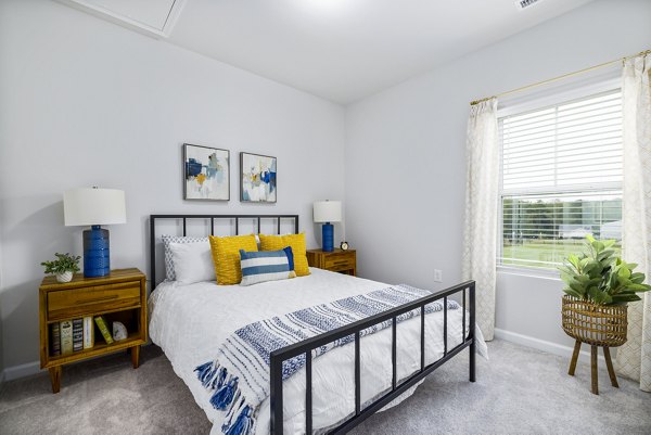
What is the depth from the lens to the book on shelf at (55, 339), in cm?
201.8
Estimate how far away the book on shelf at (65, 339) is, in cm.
203.5
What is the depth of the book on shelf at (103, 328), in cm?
219.5
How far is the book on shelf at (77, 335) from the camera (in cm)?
208.4
